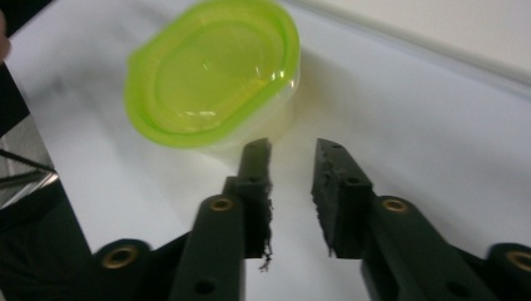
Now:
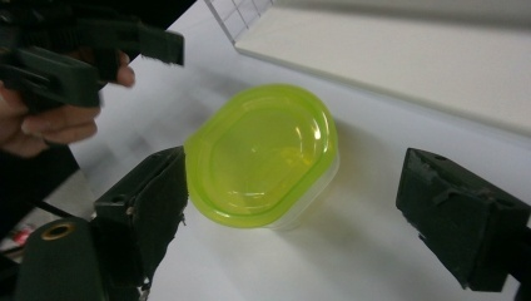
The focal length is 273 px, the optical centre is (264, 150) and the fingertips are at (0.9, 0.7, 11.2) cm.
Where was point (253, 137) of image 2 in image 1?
[206, 53]
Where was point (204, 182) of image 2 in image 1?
[146, 100]
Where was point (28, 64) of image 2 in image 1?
out of view
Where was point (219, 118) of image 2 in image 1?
[171, 30]
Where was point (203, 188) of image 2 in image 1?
[144, 106]
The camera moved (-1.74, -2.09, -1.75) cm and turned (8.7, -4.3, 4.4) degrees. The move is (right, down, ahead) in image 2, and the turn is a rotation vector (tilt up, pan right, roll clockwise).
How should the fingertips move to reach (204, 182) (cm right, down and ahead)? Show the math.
Same point in image 1: (146, 100)
Lens distortion: small
Corrected for the turn = (146, 100) rotated by (-8.7, 4.3, -4.4) degrees = (169, 151)
Parallax in x = 169 − 204 = -35 px
Pixels from centre = 169 − 264 = -95 px
Depth = (focal length × move right − pixels from centre × move ahead) ÷ parallax = (273 × (-1.74) − (-95) × (-1.75)) ÷ (-35) = (-475.02 − 166.25) ÷ (-35) = -641.27 ÷ (-35) = 18.3 cm
Right of the camera = (x − centre x) × depth ÷ focal length = (204 − 264) × 18.3 ÷ 273 = -4.0 cm
Down from the camera = (y − centre y) × depth ÷ focal length = (182 − 150) × 18.3 ÷ 273 = 2.1 cm
From the fingertips = (right, down, depth) − fingertips = (-4.0, 2.1, 18.3) − (0.9, 0.7, 11.2) = (-4.9, 1.4, 7.1) cm
Between the fingers? no
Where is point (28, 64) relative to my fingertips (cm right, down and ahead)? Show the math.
Same point in image 1: out of view, so can't triangulate
Depth by eye ≈ 13.6 cm
Right of the camera = (x − centre x) × depth ÷ focal length = (28 − 264) × 13.6 ÷ 273 = -11.8 cm
Down from the camera = (y − centre y) × depth ÷ focal length = (64 − 150) × 13.6 ÷ 273 = -4.3 cm
From the fingertips = (right, down, depth) − fingertips = (-11.8, -4.3, 13.6) − (0.9, 0.7, 11.2) = (-12.7, -5.0, 2.4) cm
Between the fingers? no
